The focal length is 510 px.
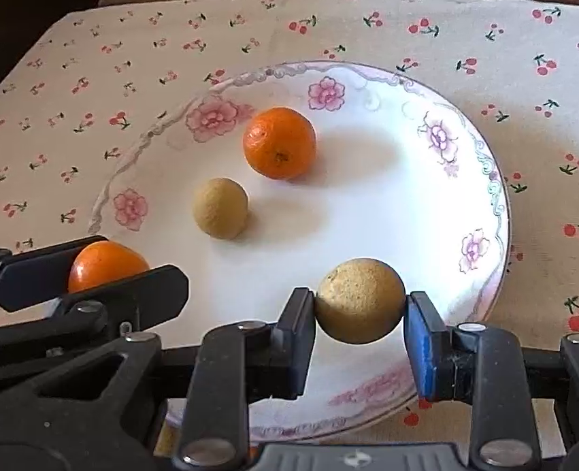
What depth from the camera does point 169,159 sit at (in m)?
0.255

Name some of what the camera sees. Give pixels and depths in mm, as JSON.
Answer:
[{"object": "smaller tan round fruit", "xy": [221, 207], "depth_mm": 228}, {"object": "rough skin", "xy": [360, 301], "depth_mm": 135}]

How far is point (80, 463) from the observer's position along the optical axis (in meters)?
0.056

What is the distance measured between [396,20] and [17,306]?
0.269m

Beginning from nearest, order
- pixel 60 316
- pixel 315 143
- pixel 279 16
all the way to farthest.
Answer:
pixel 60 316
pixel 315 143
pixel 279 16

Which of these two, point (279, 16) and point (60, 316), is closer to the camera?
point (60, 316)

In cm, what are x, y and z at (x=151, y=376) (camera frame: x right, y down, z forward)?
(-2.5, 2.5, 8.5)

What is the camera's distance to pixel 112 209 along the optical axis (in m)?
0.236

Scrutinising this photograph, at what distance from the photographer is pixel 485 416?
66 mm

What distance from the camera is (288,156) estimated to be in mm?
234

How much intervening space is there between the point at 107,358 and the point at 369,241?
152 mm

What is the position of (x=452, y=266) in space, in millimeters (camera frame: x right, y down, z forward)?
(65, 13, 197)

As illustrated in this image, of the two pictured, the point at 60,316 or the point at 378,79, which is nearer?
the point at 60,316

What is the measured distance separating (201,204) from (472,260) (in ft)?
0.397

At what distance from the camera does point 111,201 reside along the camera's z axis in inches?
9.32

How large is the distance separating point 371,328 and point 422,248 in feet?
0.284

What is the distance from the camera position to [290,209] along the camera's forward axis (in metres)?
0.239

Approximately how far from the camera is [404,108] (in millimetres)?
234
